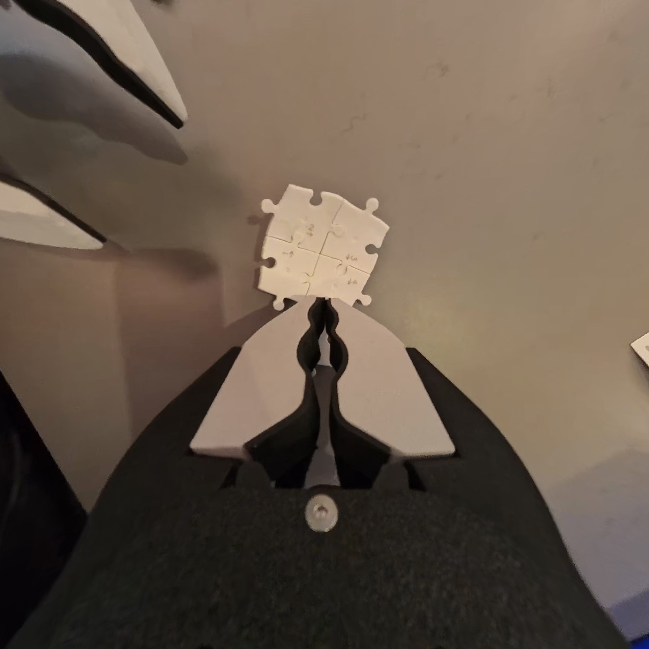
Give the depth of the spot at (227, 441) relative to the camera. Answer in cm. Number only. 6.5
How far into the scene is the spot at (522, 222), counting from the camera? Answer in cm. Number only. 14.8
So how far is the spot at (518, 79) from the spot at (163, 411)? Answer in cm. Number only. 21.9
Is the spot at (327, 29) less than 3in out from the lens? no
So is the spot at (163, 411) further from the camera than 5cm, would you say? yes
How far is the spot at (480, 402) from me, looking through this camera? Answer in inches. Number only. 6.1
